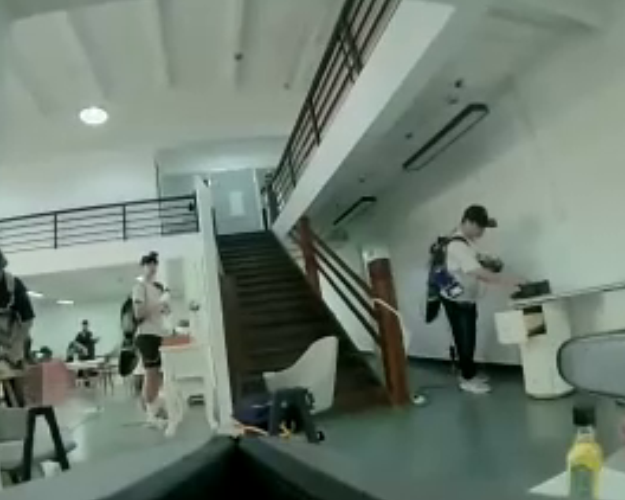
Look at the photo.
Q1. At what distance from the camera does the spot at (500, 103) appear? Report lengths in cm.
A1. ~311.5cm.

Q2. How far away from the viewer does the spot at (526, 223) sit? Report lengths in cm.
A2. ~306.1cm.

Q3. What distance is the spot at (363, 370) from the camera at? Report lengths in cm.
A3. ~342.3cm.

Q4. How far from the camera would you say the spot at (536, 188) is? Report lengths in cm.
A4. ~291.5cm.

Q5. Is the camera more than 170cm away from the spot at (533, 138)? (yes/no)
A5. Yes.

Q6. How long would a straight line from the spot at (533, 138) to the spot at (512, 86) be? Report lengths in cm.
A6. ~50.5cm.

